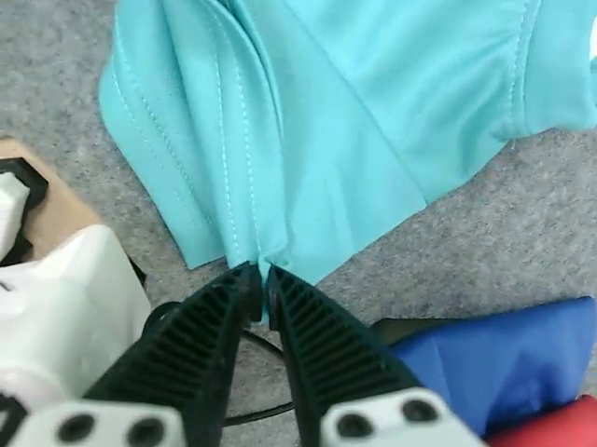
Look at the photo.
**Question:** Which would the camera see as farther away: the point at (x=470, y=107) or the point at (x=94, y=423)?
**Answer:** the point at (x=470, y=107)

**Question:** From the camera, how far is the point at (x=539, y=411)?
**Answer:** ~22.6 centimeters

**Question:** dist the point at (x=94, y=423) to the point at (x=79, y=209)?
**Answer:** ~11.6 centimeters

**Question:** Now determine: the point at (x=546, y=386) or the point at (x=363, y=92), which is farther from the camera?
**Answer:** the point at (x=546, y=386)

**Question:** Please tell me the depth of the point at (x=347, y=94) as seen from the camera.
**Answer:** ~16.7 centimeters

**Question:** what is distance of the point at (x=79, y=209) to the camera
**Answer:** ~17.0 centimeters

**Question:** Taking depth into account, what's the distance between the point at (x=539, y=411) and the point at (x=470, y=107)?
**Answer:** ~16.7 centimeters

